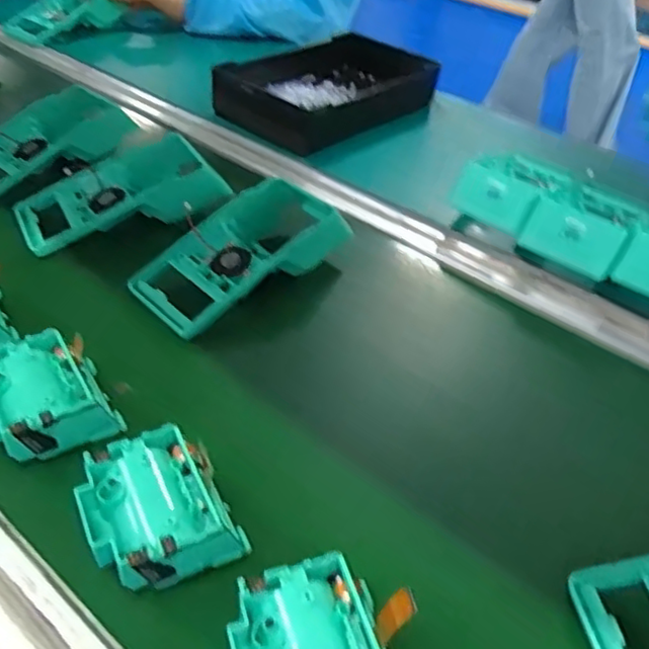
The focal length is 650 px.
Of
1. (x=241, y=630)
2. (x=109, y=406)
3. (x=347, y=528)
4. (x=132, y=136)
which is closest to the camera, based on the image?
(x=241, y=630)

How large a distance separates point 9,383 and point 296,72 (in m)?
0.613

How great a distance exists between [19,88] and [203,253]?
564 mm

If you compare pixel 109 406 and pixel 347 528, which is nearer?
pixel 109 406

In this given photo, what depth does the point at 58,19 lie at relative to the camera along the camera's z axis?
36.70 inches

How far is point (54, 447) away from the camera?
0.396 meters

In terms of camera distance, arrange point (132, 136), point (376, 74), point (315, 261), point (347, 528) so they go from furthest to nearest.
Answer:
1. point (376, 74)
2. point (132, 136)
3. point (315, 261)
4. point (347, 528)

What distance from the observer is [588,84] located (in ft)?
7.077

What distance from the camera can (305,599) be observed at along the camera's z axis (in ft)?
1.033

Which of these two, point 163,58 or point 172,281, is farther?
point 163,58

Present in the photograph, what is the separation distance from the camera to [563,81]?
2347 mm

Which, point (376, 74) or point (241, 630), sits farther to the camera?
point (376, 74)

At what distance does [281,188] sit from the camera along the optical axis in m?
0.581

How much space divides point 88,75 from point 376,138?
16.71 inches

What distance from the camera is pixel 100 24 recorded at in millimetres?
979

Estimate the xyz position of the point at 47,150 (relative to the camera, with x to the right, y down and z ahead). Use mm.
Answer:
(-277, -174, 634)

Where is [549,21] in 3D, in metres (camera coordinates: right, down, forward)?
(0.760, -1.026, 2.209)

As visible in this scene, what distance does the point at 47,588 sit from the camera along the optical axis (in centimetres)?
34.3

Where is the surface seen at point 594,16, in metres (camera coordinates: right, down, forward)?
(0.856, -0.977, 2.074)

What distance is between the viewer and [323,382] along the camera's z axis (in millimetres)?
529

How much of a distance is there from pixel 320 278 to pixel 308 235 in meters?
0.051

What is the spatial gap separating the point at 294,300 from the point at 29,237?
24.0cm

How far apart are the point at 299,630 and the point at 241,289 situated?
276 mm
